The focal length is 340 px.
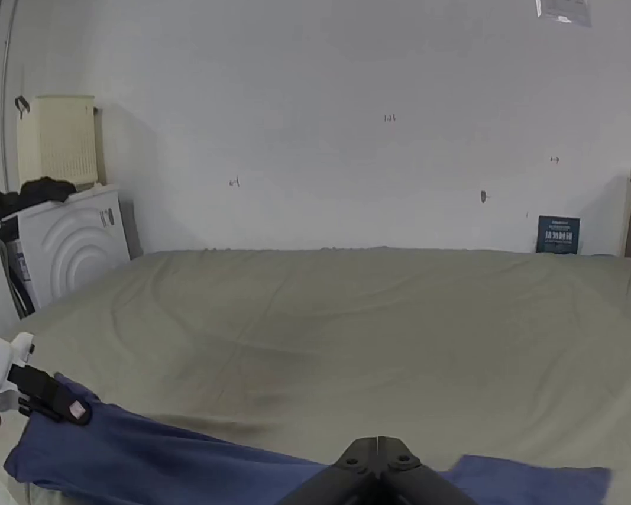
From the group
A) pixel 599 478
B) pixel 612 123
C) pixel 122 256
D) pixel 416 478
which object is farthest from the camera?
pixel 122 256

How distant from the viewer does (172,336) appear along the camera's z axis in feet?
2.141

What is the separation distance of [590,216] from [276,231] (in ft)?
4.156

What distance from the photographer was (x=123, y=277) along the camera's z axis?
3.678 feet

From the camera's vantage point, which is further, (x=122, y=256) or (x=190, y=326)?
(x=122, y=256)

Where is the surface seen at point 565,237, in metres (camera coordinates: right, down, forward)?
(0.941, -0.089, 1.041)

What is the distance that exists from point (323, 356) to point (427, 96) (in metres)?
0.996

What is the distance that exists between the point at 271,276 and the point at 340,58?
2.757ft

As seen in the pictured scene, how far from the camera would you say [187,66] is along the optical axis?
1.324 metres

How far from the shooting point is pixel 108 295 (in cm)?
94.7

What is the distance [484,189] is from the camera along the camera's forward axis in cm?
110.7

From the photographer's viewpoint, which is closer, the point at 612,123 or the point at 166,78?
the point at 612,123

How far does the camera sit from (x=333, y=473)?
7.7cm

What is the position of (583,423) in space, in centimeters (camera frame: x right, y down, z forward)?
(33.3, 21.0, 28.8)

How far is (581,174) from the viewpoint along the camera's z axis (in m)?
0.966

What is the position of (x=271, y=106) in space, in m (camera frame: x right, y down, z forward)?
(-0.190, -0.579, 1.265)

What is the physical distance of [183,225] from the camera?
1532 mm

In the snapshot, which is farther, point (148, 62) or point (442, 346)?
point (148, 62)

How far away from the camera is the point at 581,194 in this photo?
3.223ft

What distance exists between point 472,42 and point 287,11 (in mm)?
716

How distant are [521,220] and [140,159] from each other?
1722mm

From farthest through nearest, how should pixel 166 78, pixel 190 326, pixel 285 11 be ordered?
pixel 166 78, pixel 285 11, pixel 190 326
